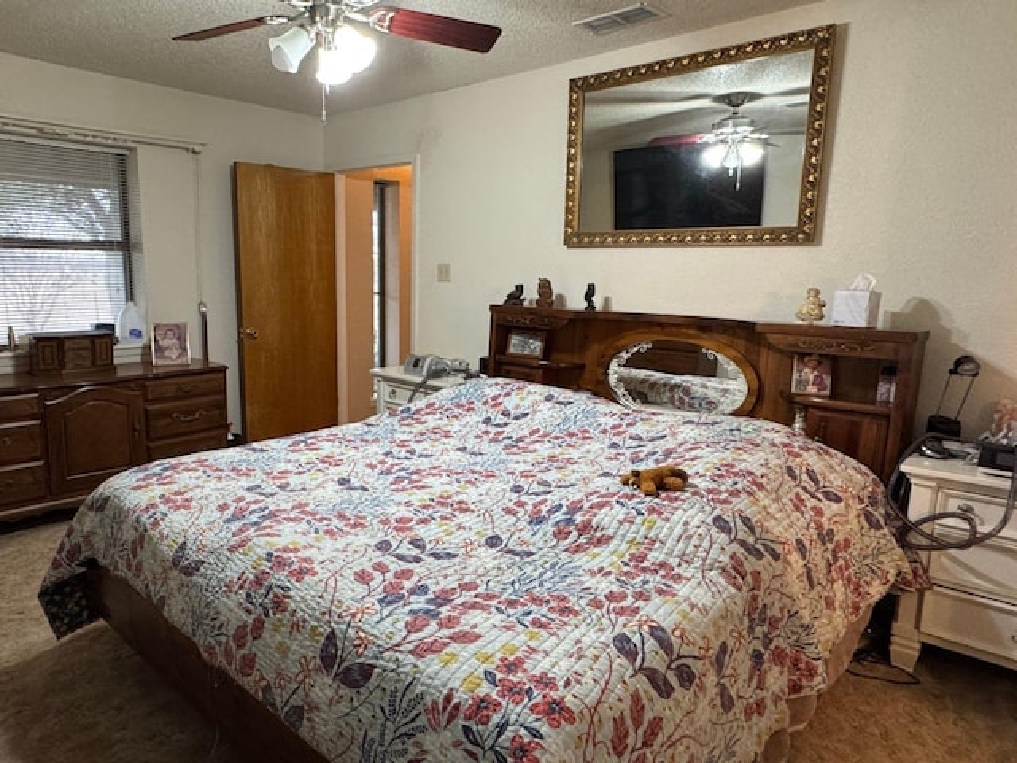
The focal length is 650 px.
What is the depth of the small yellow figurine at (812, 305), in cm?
238.3
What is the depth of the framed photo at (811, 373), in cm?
246.1
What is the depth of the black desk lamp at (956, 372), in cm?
222.9
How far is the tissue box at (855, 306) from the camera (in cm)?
228.1
